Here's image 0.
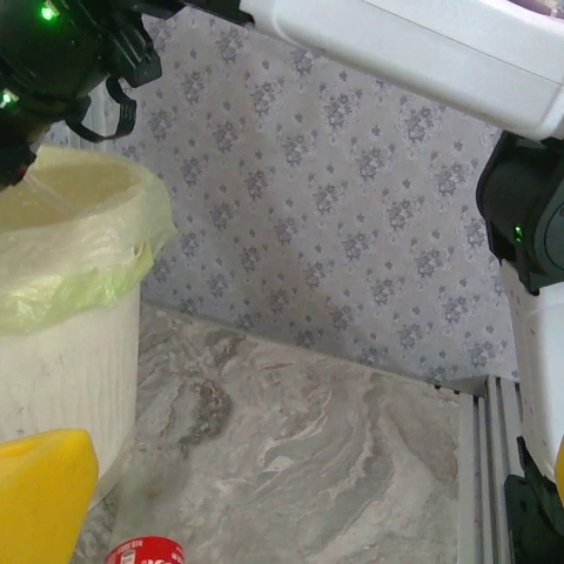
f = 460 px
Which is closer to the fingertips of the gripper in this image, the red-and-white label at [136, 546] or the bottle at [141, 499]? The red-and-white label
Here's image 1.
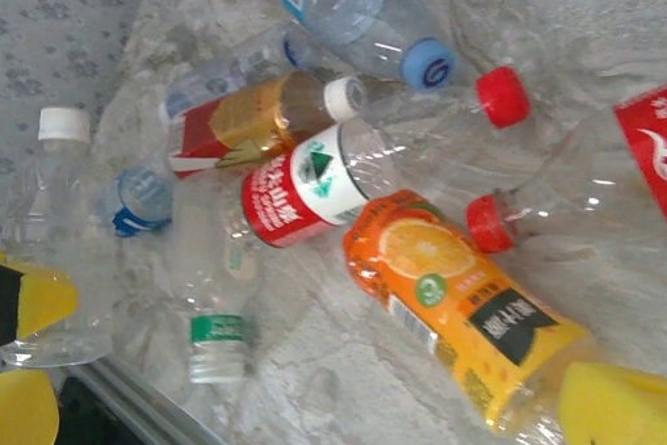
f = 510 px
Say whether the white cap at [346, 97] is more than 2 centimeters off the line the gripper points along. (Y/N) Y
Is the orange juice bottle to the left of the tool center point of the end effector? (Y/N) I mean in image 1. N
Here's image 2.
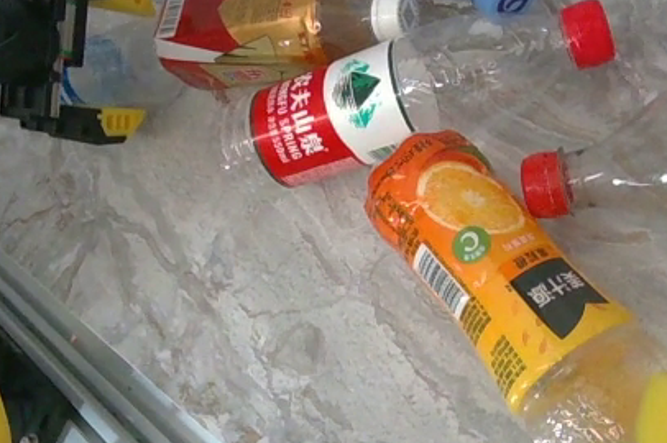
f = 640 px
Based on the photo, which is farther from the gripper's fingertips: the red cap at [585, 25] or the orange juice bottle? The red cap
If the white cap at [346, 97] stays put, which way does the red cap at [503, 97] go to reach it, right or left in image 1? Left
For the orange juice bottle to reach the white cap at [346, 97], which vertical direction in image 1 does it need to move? Up
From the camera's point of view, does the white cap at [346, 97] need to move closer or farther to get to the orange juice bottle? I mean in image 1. Closer
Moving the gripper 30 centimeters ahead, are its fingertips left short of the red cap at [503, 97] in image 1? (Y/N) N
